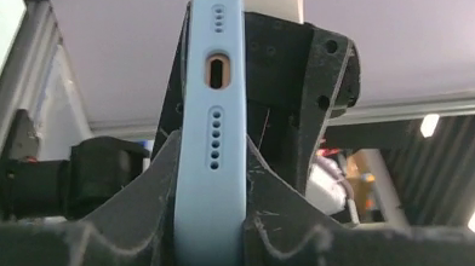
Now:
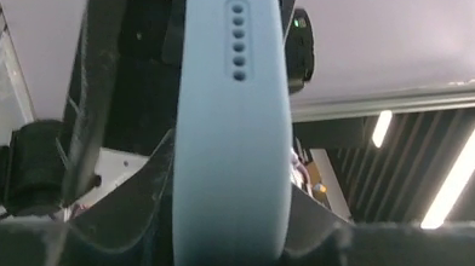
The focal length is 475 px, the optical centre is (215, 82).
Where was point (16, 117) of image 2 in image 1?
[71, 125]
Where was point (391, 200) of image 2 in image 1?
[440, 195]
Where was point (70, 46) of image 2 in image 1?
[120, 56]
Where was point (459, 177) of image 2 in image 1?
out of view
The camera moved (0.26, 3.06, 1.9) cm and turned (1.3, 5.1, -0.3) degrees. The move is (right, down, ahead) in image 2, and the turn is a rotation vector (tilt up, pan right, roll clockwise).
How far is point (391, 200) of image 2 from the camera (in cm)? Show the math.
Same point in image 1: (440, 195)
Lens distortion: small
Corrected for the turn = (440, 195) rotated by (-1.3, -5.1, 0.3) degrees = (391, 203)
Disparity in y = 203 - 200 = 3 px, too small to triangulate
Depth: about 380.9 cm
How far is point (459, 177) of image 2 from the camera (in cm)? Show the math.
Same point in image 1: out of view, so can't triangulate
Depth: about 288.7 cm
